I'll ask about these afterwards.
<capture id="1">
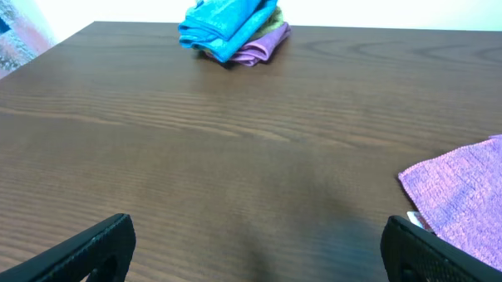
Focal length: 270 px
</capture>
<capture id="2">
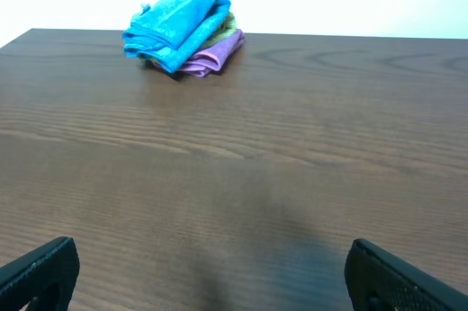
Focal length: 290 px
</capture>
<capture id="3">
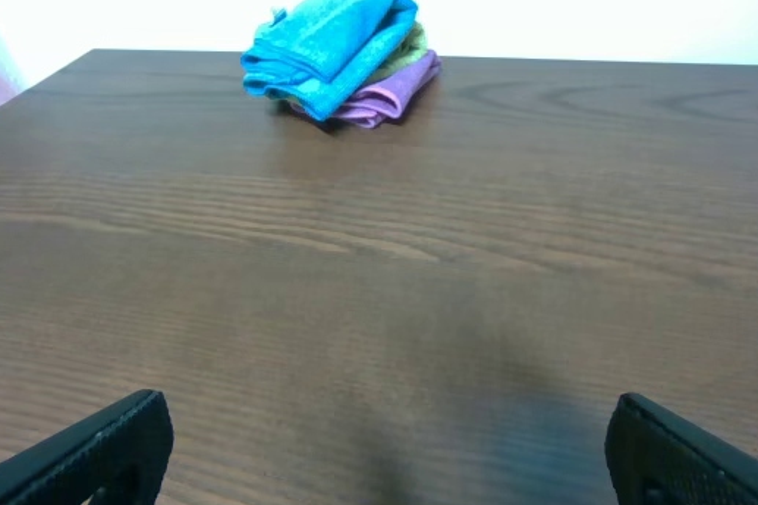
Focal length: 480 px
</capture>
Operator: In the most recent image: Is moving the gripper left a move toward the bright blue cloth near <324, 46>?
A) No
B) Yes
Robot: B) Yes
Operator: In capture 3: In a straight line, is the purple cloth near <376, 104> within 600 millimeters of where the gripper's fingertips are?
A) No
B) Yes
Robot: B) Yes
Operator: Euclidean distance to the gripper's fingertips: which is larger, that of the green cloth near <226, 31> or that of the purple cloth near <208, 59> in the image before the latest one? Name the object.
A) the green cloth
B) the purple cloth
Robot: A) the green cloth
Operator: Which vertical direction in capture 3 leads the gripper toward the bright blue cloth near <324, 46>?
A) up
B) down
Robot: A) up
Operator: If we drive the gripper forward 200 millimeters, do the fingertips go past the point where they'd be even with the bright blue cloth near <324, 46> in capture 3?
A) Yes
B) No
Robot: B) No
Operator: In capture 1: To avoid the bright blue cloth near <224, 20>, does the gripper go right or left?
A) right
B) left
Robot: A) right
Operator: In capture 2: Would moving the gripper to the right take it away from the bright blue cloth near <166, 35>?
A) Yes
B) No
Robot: A) Yes
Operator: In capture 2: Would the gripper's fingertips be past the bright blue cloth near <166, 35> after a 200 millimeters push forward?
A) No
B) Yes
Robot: A) No
